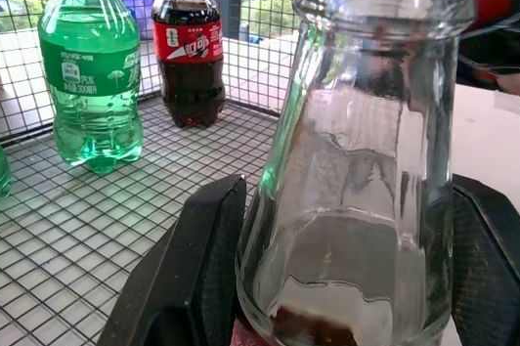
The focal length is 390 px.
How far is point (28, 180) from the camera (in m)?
0.28
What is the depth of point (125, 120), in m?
0.29
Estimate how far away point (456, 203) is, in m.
0.08
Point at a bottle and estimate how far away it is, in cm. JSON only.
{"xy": [88, 29], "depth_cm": 24.5}
